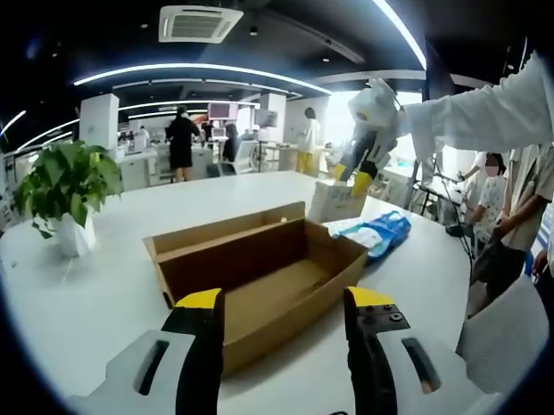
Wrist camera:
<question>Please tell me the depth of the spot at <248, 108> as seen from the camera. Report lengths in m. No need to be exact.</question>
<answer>Approx. 6.01m</answer>
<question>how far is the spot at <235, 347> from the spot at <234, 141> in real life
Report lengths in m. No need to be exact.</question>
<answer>Approx. 2.83m</answer>
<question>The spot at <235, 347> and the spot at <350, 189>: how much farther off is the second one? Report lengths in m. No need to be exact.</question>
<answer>Approx. 0.15m</answer>
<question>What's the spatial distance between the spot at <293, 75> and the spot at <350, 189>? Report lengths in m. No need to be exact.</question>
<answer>Approx. 5.16m</answer>
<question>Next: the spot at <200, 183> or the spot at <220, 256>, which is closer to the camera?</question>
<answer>The spot at <220, 256></answer>
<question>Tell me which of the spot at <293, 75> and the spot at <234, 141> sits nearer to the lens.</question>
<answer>The spot at <234, 141></answer>
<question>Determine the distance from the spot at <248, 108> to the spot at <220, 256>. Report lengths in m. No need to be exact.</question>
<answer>Approx. 6.84m</answer>
